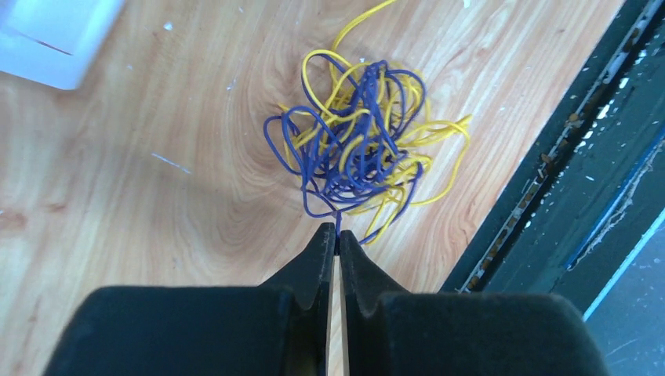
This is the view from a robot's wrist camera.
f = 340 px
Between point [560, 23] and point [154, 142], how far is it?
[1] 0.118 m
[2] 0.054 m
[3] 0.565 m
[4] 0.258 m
4

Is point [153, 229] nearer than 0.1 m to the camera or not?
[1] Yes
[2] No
2

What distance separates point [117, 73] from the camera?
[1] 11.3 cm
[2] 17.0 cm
2

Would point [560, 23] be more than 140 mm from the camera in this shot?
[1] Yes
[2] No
1

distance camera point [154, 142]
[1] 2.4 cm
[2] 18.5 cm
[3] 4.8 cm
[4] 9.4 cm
2

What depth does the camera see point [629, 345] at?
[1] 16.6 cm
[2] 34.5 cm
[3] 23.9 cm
2

